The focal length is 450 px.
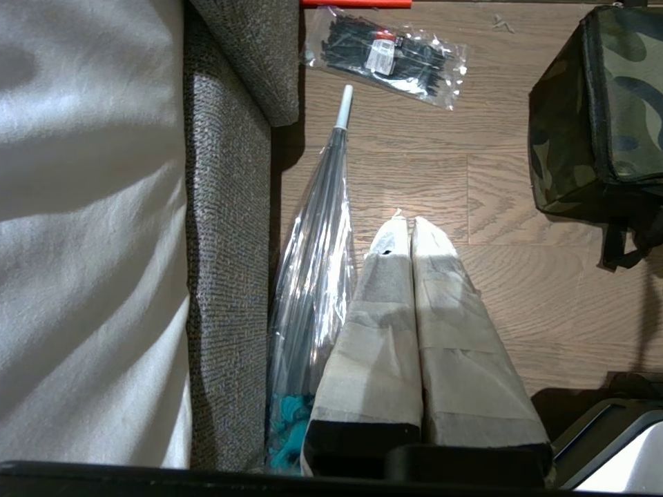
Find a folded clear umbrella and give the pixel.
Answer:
(313, 261)

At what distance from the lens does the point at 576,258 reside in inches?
23.91

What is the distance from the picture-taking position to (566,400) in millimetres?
587

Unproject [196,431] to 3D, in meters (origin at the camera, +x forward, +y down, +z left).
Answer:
(0.307, 0.123, 0.090)

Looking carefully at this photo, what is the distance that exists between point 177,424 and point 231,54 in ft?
0.892

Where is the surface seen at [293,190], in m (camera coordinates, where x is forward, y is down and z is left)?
(0.660, -0.083, 0.055)

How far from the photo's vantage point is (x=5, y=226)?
16.2 centimetres

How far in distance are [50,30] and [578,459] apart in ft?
1.523

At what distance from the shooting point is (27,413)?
0.562 ft

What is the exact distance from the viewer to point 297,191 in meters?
0.660

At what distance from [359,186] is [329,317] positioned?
19.9cm

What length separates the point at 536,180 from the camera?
1.981 feet

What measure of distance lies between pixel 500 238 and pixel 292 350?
0.327 metres

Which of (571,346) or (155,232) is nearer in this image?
(155,232)

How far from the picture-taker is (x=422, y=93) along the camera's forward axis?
65.8 cm

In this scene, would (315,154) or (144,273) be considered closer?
(144,273)

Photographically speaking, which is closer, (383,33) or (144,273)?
(144,273)

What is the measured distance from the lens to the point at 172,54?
29.1 cm
